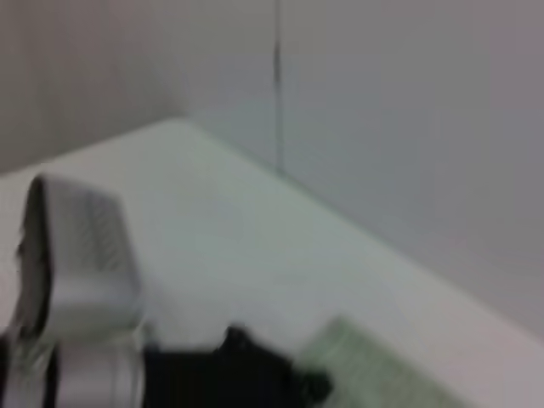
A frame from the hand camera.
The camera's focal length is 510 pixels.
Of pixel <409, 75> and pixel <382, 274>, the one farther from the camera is pixel <382, 274>.
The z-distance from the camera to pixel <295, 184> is fifty-nine centimetres.
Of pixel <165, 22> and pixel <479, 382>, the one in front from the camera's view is pixel <479, 382>.
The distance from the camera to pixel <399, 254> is fifty centimetres.
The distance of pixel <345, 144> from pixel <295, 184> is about eleven centimetres.
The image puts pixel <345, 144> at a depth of forty-nine centimetres.
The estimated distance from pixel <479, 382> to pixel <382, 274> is twelve centimetres.
